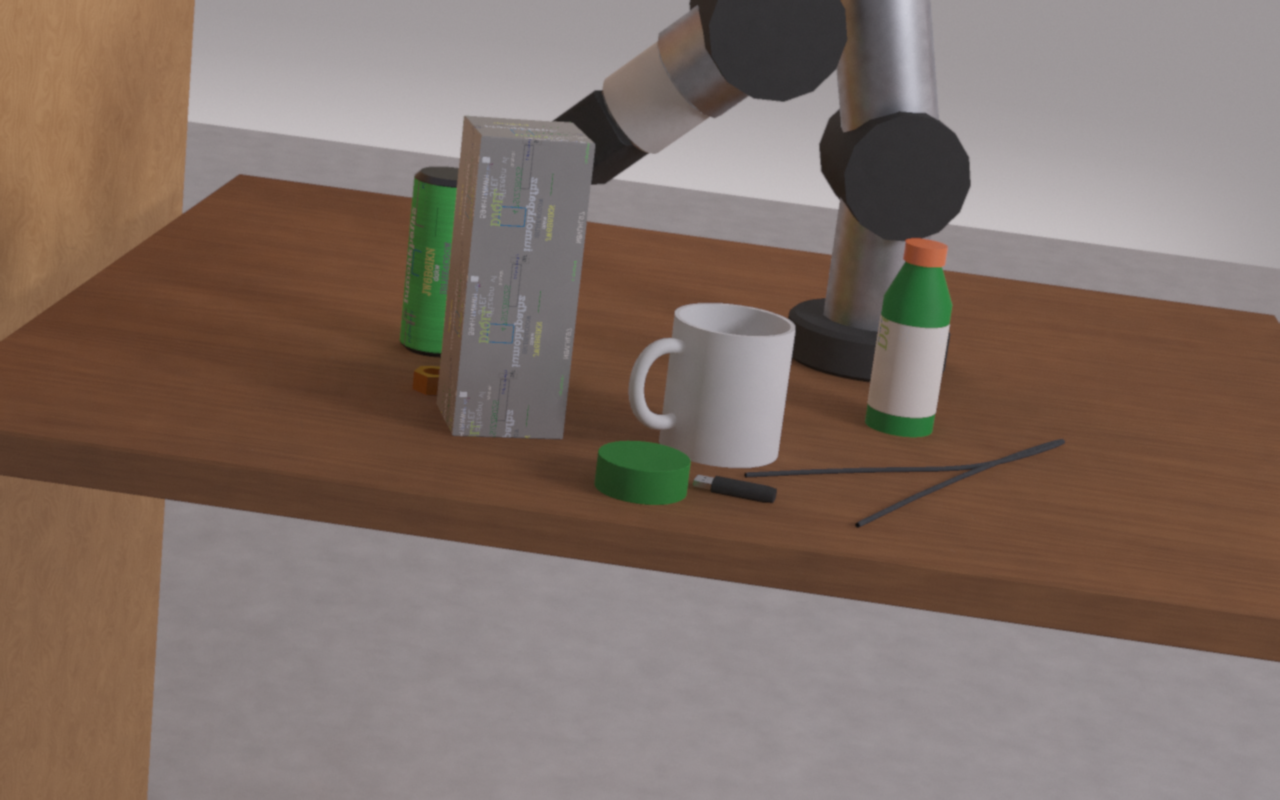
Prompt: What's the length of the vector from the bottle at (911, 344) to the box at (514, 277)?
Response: 0.30 meters

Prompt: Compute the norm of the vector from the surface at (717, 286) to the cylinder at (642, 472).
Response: 0.59 meters

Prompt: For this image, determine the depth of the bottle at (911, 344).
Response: 1.66 meters

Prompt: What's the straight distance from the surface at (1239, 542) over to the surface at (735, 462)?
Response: 0.33 meters

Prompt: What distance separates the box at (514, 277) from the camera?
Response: 1.54 meters

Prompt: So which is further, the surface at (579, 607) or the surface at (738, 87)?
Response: The surface at (579, 607)

